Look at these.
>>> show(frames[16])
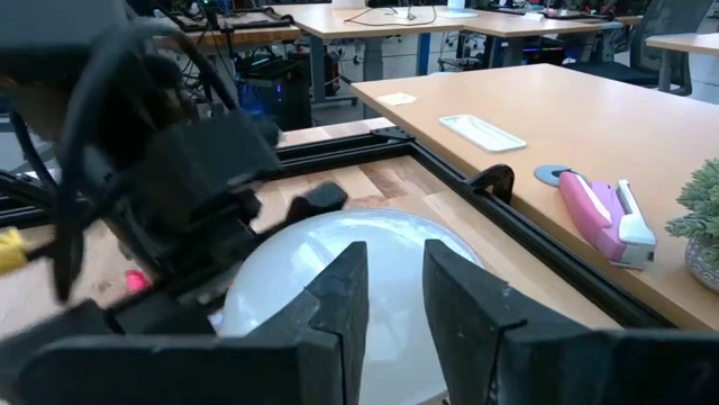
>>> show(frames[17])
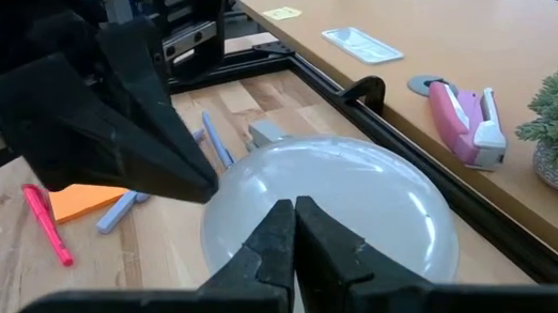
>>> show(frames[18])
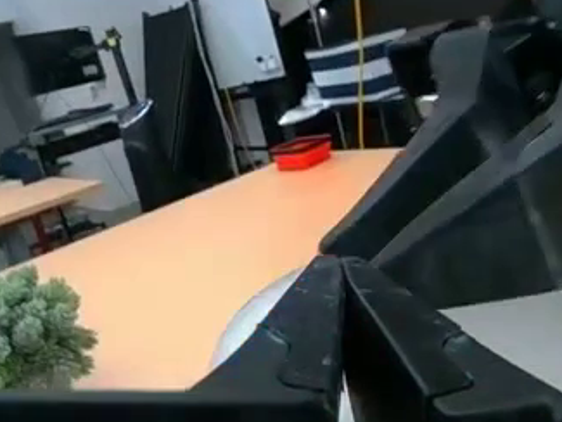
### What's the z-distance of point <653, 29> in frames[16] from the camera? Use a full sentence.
The camera's distance to point <653, 29> in frames[16] comes out to 90.7 in.

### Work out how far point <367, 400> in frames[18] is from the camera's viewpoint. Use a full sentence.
From where the picture was taken, point <367, 400> in frames[18] is about 3.3 in away.

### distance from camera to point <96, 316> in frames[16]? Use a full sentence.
The distance between the lens and point <96, 316> in frames[16] is 5.2 in.

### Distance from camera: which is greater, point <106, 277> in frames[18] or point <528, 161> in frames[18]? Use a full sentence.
Of the pair point <106, 277> in frames[18] and point <528, 161> in frames[18], the one farther out is point <106, 277> in frames[18].

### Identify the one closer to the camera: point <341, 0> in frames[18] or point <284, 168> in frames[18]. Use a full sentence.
Between point <341, 0> in frames[18] and point <284, 168> in frames[18], the one that comes first in depth is point <284, 168> in frames[18].

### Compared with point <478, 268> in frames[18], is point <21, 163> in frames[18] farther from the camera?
Yes.

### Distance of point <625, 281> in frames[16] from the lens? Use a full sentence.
The camera sees point <625, 281> in frames[16] at a depth of 14.9 in.

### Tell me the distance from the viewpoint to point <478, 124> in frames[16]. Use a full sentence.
In camera coordinates, point <478, 124> in frames[16] has a depth of 28.8 in.

